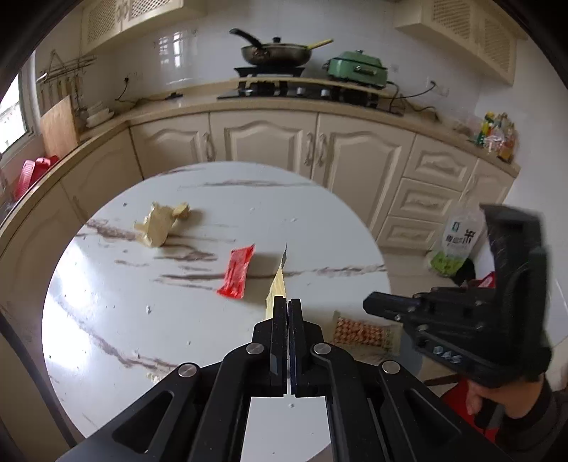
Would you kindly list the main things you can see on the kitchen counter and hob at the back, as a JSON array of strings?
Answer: ["frying pan", "green appliance", "gas hob", "bottles or jars"]
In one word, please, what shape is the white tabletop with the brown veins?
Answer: Round
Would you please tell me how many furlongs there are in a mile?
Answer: 8 furlongs
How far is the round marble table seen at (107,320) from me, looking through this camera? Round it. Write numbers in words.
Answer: Eight inches
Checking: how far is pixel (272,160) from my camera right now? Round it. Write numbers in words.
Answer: Thirty-four inches
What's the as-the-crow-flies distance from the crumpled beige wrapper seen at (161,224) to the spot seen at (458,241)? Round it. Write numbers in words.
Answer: Fifty-two inches
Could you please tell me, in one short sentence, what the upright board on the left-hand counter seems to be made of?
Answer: The board seems to be made of wood.
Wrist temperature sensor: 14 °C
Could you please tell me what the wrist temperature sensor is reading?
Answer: 14 °C
